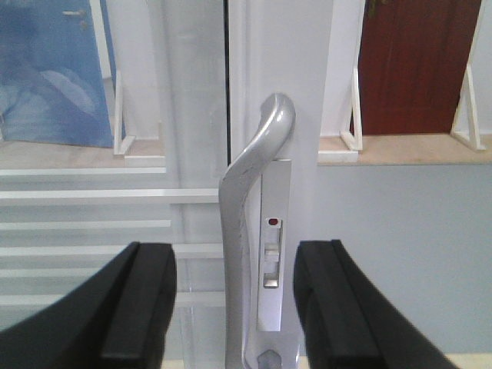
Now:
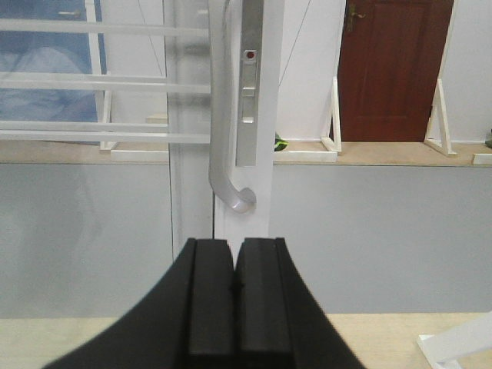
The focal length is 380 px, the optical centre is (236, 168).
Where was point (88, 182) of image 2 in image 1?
hidden
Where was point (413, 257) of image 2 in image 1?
[442, 281]
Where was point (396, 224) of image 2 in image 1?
[423, 239]
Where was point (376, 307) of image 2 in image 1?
hidden
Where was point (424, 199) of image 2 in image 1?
[453, 206]
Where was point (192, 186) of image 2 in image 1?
[206, 345]
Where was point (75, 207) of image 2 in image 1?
hidden
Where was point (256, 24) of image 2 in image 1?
[280, 193]
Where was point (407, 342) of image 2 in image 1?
out of view
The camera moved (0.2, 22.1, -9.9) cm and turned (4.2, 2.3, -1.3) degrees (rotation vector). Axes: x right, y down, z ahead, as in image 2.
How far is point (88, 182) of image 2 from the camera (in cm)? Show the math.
Same point in image 1: hidden, so can't triangulate
Estimated depth ≈ 55.0 cm
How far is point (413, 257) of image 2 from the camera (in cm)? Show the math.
Same point in image 1: (442, 281)
Lens distortion: small
Without the rotation = (442, 281) rotated by (-4.2, -2.3, 1.3) degrees = (425, 314)
Parallax in y = 314 - 257 = 57 px
Pixels from centre = 314 - 168 = 146 px
Depth = (focal length * move down - pixels from centre * move ahead) / parallax = (380 * 22.1 - 146 * (-9.9)) / 57 = (8398 - (-1445.4)) / 57 = 9843.4 / 57 = 172.7 cm
